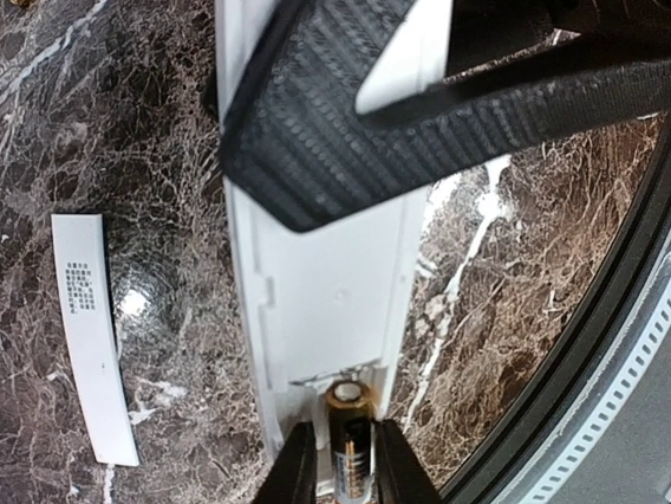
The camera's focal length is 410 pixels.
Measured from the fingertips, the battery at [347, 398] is 2.2 cm away.
